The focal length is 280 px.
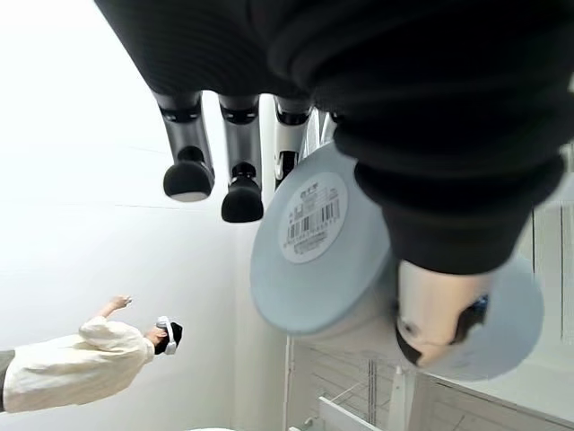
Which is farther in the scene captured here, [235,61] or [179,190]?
[179,190]

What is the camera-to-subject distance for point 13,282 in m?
1.97

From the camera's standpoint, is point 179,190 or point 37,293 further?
point 37,293

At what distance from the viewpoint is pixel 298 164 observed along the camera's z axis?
5.52 inches

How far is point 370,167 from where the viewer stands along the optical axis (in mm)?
62

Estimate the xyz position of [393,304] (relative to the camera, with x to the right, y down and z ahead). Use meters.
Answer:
(0.028, 0.021, 0.079)

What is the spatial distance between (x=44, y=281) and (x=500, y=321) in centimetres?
275.6

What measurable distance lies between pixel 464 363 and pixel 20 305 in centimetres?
278.0

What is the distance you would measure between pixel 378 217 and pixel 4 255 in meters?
2.77

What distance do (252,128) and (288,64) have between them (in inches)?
3.16

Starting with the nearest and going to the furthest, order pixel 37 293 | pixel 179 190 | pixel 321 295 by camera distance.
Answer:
pixel 321 295
pixel 179 190
pixel 37 293

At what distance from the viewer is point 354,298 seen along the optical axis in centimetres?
7.6

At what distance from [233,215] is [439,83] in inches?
4.67

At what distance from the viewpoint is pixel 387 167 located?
5.7cm

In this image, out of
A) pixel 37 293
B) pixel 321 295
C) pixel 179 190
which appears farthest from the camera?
pixel 37 293

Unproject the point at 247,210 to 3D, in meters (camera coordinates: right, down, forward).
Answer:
(-0.024, -0.011, 0.149)

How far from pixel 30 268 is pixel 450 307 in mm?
2765

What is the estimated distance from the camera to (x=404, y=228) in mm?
61

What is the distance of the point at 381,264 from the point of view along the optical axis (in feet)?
0.26

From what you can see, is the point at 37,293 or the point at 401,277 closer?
the point at 401,277

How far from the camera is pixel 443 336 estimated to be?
74 mm

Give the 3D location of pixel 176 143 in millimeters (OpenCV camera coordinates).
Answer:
(-53, -40, 128)

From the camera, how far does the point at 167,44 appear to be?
7.1 cm
